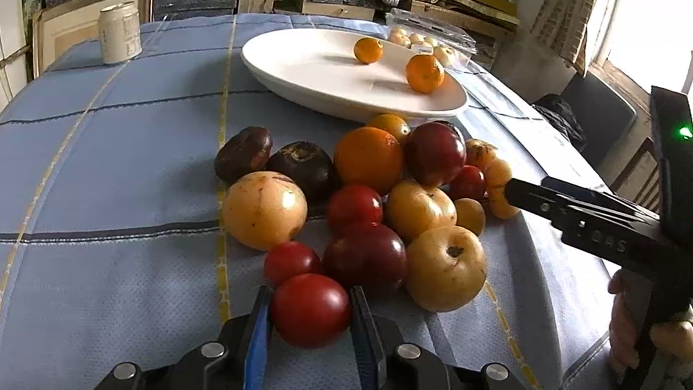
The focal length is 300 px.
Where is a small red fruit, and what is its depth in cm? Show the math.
Location: (290, 260)
Edge pixels: (263, 271), (316, 253)
Size in pixels = sqrt((316 - 263)^2 + (271 - 253)^2) = 56 px
Actual size ≈ 2.6 cm
Depth = focal length * actual size / size in pixels = 300 * 2.6 / 56 = 13.9 cm
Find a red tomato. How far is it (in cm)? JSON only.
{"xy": [308, 307], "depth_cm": 10.3}
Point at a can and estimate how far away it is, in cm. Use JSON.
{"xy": [117, 22], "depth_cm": 27.6}
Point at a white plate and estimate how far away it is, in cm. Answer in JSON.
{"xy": [311, 67], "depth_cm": 32.8}
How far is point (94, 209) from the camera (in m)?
0.161
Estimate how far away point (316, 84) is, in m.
0.294
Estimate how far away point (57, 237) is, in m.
0.142
